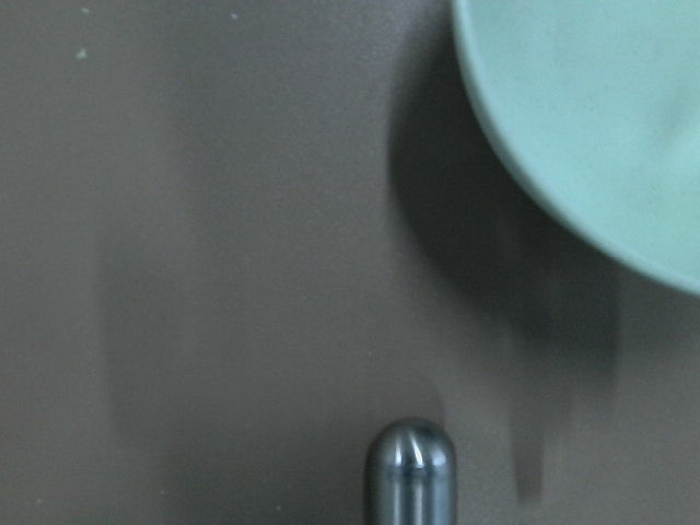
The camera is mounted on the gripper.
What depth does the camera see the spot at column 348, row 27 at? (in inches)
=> Approximately 5.9in
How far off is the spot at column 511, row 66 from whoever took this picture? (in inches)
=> Approximately 5.6in
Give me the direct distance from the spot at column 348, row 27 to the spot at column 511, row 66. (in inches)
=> Approximately 1.9in
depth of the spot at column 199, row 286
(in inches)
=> Approximately 6.2in
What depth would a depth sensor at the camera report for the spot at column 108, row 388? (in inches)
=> Approximately 6.3in
